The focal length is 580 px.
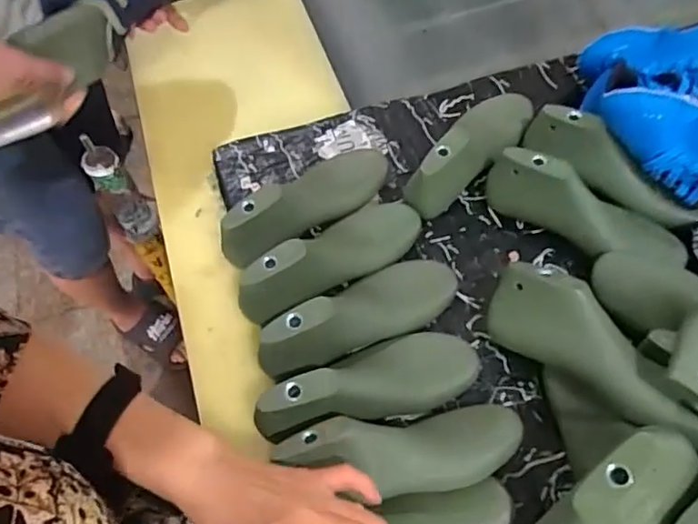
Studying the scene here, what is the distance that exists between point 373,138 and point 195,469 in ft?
1.52

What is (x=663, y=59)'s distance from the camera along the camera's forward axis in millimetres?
719

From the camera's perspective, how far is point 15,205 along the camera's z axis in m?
0.79

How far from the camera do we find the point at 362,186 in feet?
2.16

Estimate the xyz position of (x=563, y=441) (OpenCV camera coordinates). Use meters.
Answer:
(0.194, 0.163, 0.537)

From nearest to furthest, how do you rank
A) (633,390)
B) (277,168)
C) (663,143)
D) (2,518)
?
(2,518)
(633,390)
(663,143)
(277,168)

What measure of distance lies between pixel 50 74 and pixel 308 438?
0.44m

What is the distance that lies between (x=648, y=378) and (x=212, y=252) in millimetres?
455

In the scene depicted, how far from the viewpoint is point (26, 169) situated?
0.77 m

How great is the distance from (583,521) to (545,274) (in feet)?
0.68

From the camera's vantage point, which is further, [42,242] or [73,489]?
[42,242]

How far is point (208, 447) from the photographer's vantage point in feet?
1.32

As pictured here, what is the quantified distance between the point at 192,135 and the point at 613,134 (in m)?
0.56

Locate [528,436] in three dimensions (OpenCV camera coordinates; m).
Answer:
(0.164, 0.159, 0.541)

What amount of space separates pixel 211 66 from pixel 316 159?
236 millimetres

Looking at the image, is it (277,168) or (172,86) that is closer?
(277,168)

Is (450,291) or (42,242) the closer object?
(450,291)

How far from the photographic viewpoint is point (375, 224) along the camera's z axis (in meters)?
0.63

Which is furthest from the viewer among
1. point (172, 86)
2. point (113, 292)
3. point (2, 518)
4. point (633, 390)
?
point (113, 292)

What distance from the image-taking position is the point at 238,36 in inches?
32.90

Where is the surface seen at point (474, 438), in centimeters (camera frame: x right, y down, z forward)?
(10.4, 14.5, 48.7)

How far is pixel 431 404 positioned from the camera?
53.8cm

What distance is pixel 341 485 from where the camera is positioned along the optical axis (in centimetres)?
41.7
